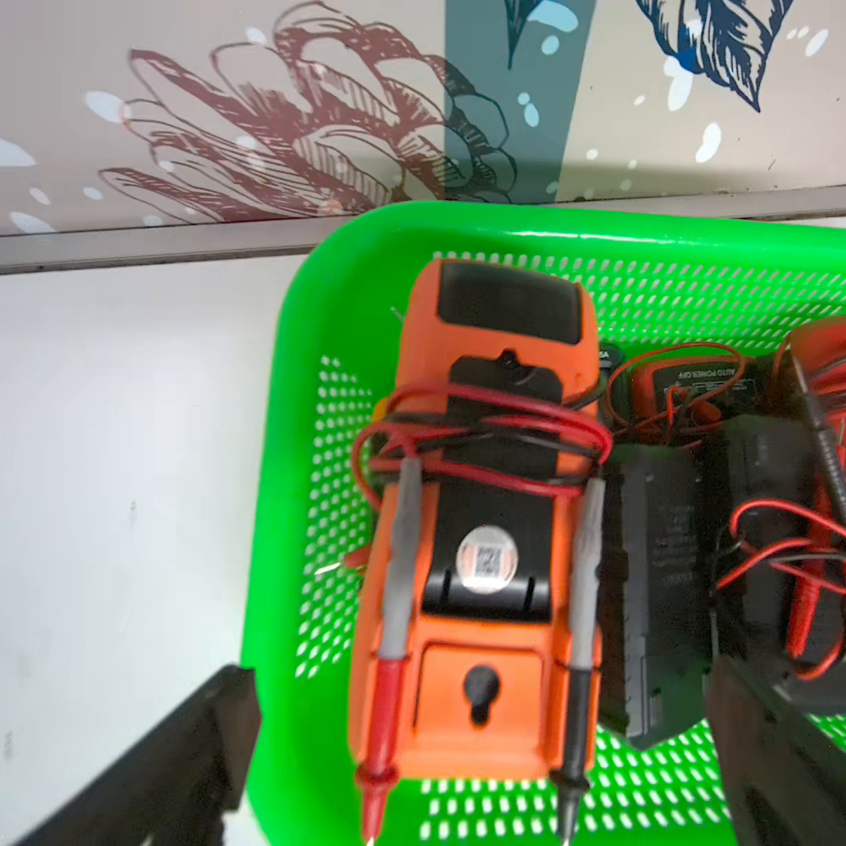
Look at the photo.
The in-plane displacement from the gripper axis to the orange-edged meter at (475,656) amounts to 0.3 centimetres to the left and 4.4 centimetres down.
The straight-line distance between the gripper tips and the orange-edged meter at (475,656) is 5.9 centimetres.
